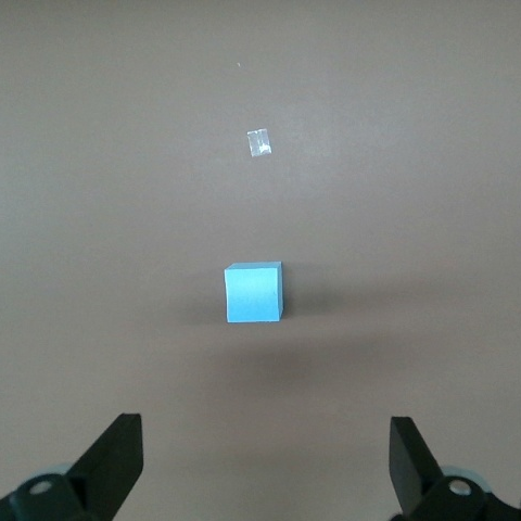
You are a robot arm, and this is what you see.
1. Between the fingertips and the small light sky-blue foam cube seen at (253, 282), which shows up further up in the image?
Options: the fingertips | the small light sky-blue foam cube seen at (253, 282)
the small light sky-blue foam cube seen at (253, 282)
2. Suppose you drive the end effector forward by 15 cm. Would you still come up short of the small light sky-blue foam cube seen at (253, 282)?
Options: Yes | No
Yes
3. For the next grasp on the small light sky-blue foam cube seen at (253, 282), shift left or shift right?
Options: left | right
left
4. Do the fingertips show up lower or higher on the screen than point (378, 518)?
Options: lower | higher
higher
